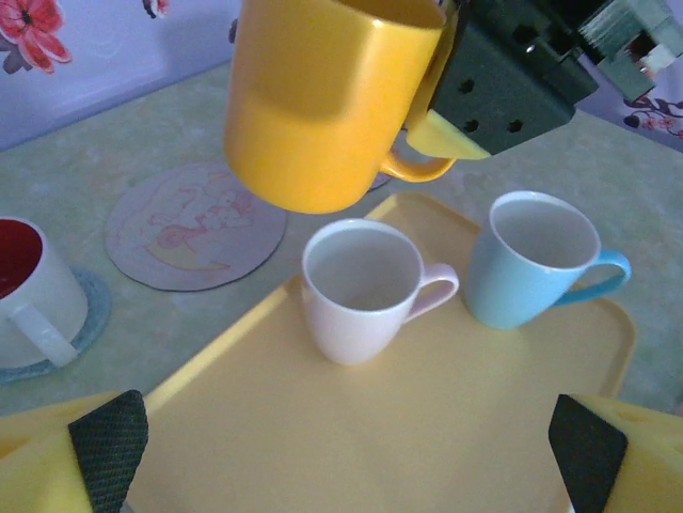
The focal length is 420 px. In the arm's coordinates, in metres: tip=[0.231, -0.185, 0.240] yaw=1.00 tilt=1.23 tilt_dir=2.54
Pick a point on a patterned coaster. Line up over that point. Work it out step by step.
Patterned coaster: pixel (197, 224)
Spot straight below the gripper: below the picture
Gap right in the picture ≈ -0.139 m
Gap up in the picture ≈ 0.263 m
Picture right, in the arm's axes = (cos(yaw), sin(yaw)) = (cos(1.00), sin(1.00)) = (0.540, 0.841)
Picture up, in the arm's axes = (-sin(yaw), cos(yaw)) = (-0.841, 0.540)
Move = gap right * picture right + gap up * picture up = -0.139 * (0.540, 0.841) + 0.263 * (-0.841, 0.540) = (-0.296, 0.025) m
Goal = tip + move = (0.231, -0.185) + (-0.296, 0.025) = (-0.065, -0.160) m
Length of the move = sqrt((-0.296)^2 + 0.025^2) = 0.297 m
Lined up before the move (within 0.02 m)? 0.297 >= 0.02, so no
